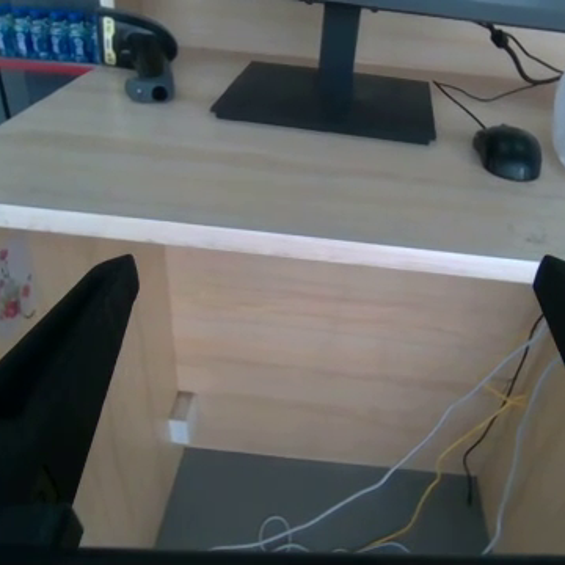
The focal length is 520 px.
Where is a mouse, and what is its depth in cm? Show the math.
Location: (507, 146)
Opposite edges: (472, 143), (540, 160)
Apparent span = sqrt((540 - 472)^2 + (160 - 143)^2) = 70 px
Real span ≈ 6.5 cm
Depth = focal length * real span / apparent span = 520 * 6.5 / 70 = 48.3 cm
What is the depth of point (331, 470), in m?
1.224
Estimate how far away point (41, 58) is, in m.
1.255
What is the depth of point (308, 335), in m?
1.014
